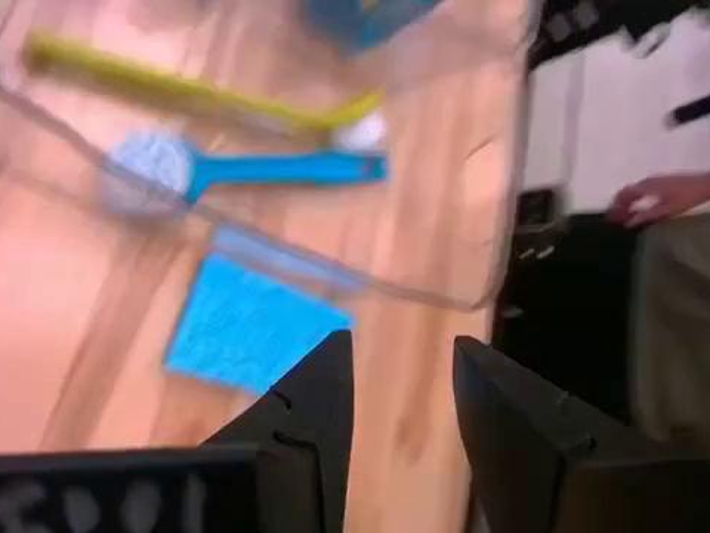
If you stretched a string from the surface at column 265, row 354 straight to the surface at column 374, row 110, how long would it be?
[A] 18.4 cm
[B] 11.0 cm
Answer:
A
If you stretched a string from the surface at column 58, row 36 straight to the surface at column 496, row 462, how long would it be?
[A] 15.2 cm
[B] 26.8 cm
Answer:
B
If you stretched a string from the surface at column 388, row 449 straight to the surface at column 170, row 61, how long would it be?
[A] 17.4 cm
[B] 48.7 cm
[C] 29.1 cm
[D] 10.4 cm
Answer:
C
Am I right that the surface at column 496, row 462 is closer to the camera than the surface at column 265, row 354, or not?
[A] No
[B] Yes
Answer:
B
Is the surface at column 388, row 449 less than 80 cm away from where the picture was taken?
[A] Yes
[B] No
Answer:
A
Say the depth of the surface at column 374, row 110.
[A] 16.3 cm
[B] 33.8 cm
[C] 23.5 cm
[D] 11.3 cm
Answer:
B
camera to the surface at column 170, row 61 longer than camera to the surface at column 437, row 353?
[A] No
[B] Yes
Answer:
A
